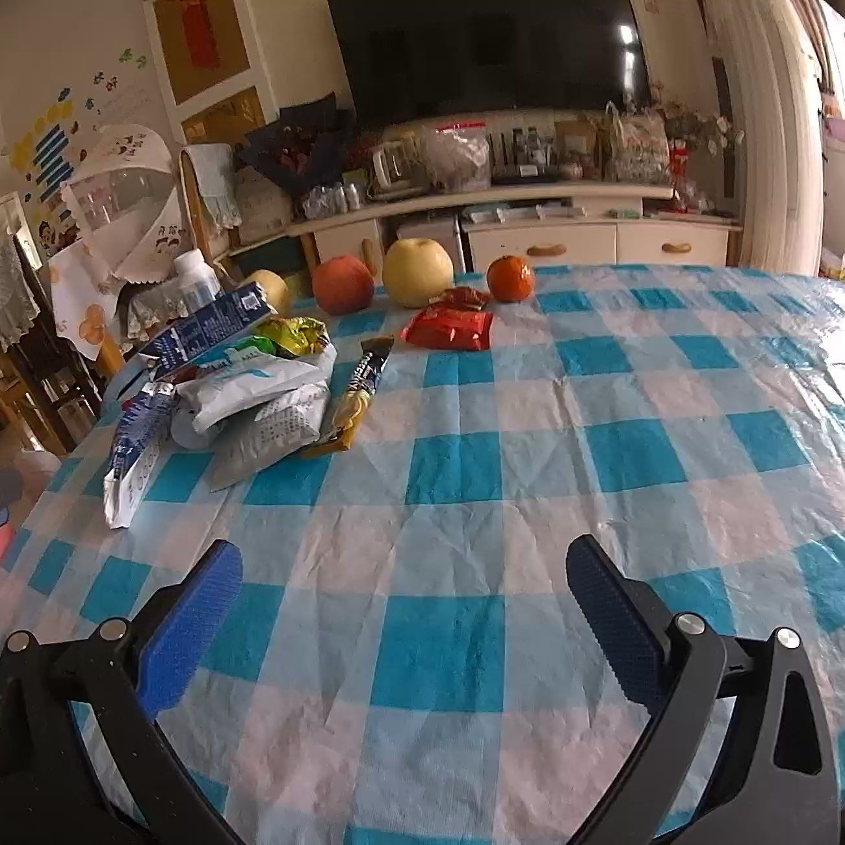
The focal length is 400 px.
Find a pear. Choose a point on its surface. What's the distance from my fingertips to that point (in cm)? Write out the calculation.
Where the fingertips would meet: pixel (411, 540), depth ~ 12.9 cm
Pear: pixel (418, 263), depth ~ 40.1 cm
Ahead = object depth - fingertip depth = 40.1 - 12.9 = 27.2 cm
Right of the fingertips ~ 1.0 cm
Down from the fingertips ~ -21.4 cm
Distance = sqrt(ahead**2 + right**2 + down**2) = sqrt(27.2**2 + 1.0**2 + (-21.4)**2) = 34.6 cm
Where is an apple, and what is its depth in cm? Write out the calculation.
Position in the image: (343, 285)
Edge pixels: (313, 294), (372, 277)
Span in pixels = sqrt((372 - 313)**2 + (294 - 277)**2) = 61 px
Physical span ~ 7.3 cm
Depth = focal length * physical span / span in pixels = 400 * 7.3 / 61 = 47.9 cm
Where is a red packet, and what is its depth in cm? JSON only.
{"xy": [449, 324], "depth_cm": 35.2}
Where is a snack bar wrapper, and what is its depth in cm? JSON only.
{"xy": [355, 389], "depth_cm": 29.8}
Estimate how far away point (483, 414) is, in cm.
27.4
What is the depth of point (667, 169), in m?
1.02
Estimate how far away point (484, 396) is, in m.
0.29
